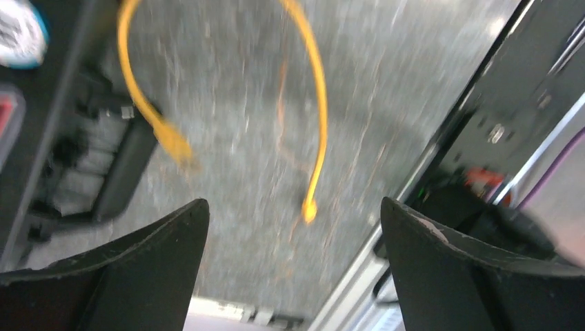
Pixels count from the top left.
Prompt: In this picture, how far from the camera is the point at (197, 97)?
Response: Approximately 0.250 meters

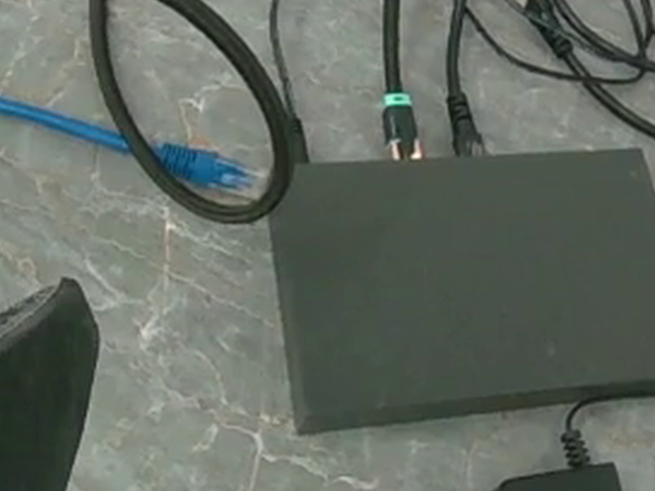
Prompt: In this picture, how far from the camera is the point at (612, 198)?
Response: Approximately 0.423 meters

